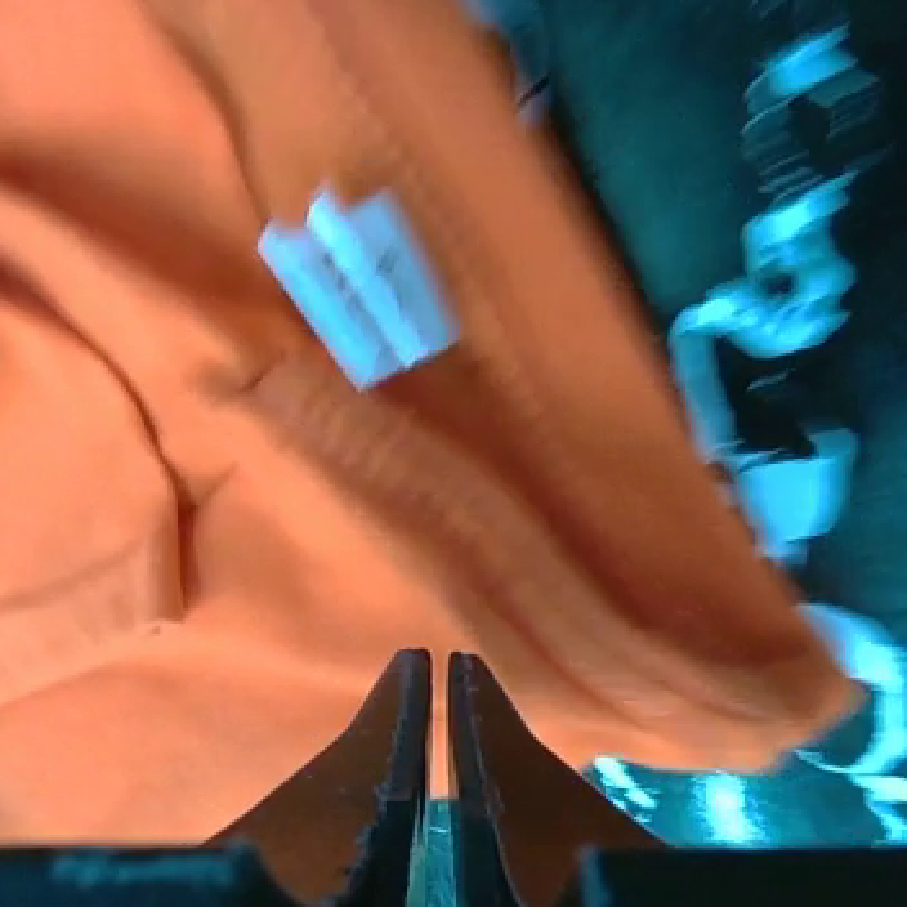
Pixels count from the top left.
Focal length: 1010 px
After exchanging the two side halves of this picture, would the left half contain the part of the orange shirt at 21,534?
no

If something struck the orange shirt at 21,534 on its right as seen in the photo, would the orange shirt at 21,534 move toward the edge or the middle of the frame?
the edge

